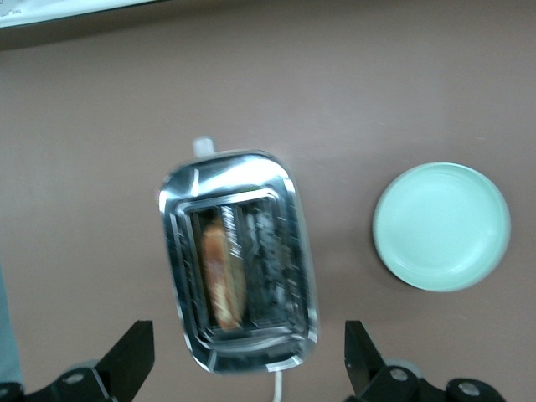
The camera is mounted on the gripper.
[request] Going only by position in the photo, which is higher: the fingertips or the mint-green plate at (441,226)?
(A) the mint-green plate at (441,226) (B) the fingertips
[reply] (A) the mint-green plate at (441,226)
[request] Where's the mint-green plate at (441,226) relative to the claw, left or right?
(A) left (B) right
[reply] (B) right
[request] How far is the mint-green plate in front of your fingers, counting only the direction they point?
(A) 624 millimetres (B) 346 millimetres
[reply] (B) 346 millimetres
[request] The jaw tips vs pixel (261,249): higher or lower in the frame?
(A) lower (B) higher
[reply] (A) lower
